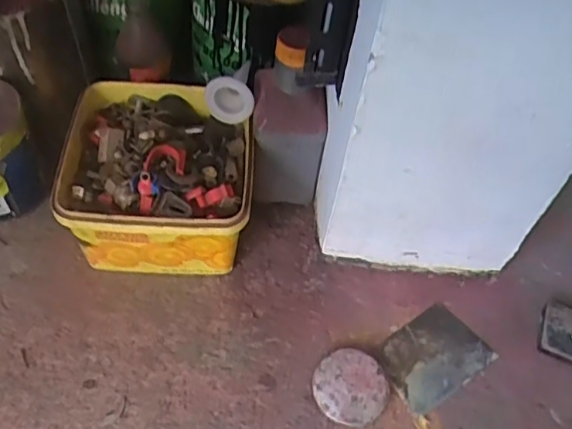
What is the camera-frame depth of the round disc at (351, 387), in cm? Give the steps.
Edge pixels: (350, 347), (351, 427)
True span parallel to the image plane ~ 8.1 cm
Span in pixels = sqrt((351 - 350)**2 + (427 - 347)**2) = 80 px
Focal length ~ 580 px
Depth = focal length * true span / span in pixels = 580 * 8.1 / 80 = 58.7 cm
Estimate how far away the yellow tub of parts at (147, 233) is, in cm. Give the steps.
Edge pixels: (55, 177), (253, 177)
True span parallel to the image plane ~ 22.3 cm
Span in pixels = 253 - 55 = 198 px
Depth = focal length * true span / span in pixels = 580 * 22.3 / 198 = 65.3 cm
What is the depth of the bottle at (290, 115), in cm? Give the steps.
Edge pixels: (291, 26), (291, 203)
True span parallel to the image plane ~ 20.2 cm
Span in pixels = 203 - 26 = 177 px
Depth = focal length * true span / span in pixels = 580 * 20.2 / 177 = 66.2 cm
